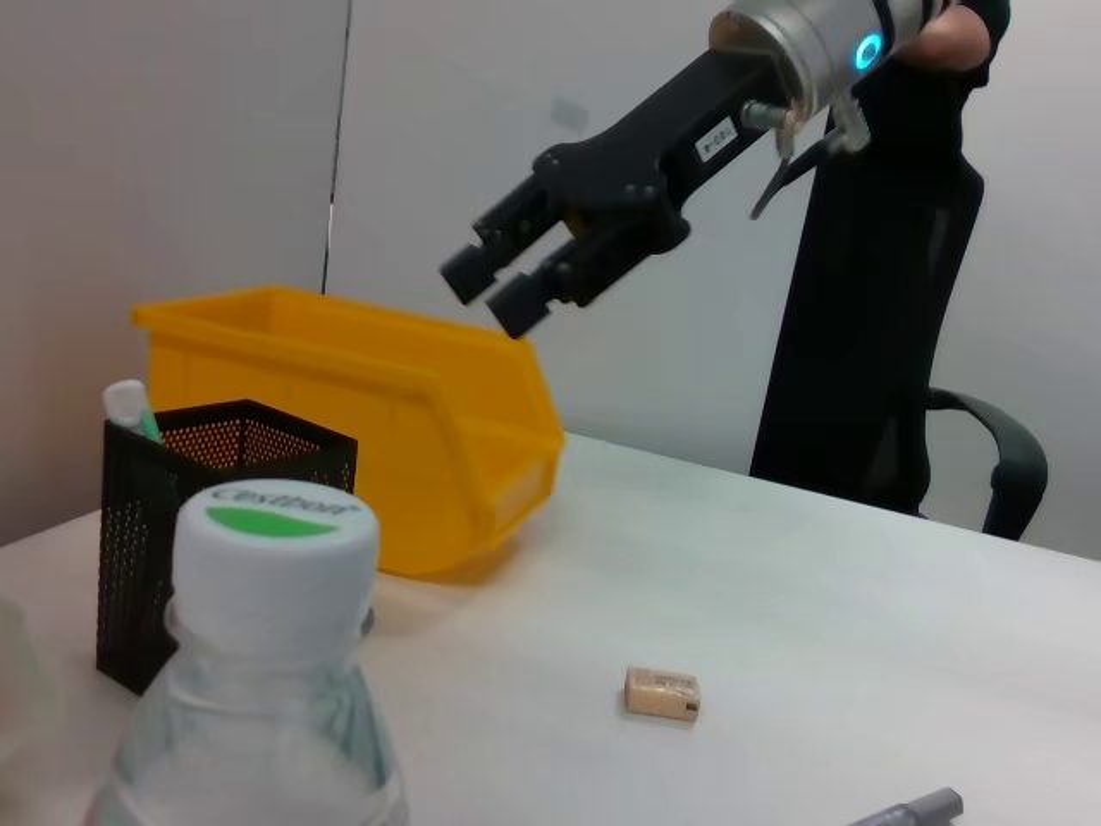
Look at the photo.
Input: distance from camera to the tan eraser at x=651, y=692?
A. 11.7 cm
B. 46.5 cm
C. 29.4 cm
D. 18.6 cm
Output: B
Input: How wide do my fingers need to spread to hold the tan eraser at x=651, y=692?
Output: 2.1 cm.
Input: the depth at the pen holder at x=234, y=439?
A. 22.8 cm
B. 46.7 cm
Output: B
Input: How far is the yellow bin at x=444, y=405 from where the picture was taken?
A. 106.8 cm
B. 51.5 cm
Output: B
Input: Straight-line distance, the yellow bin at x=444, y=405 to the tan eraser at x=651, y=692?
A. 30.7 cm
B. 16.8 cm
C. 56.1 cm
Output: B
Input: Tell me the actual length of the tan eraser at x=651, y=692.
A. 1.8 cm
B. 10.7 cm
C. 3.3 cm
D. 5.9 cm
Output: C
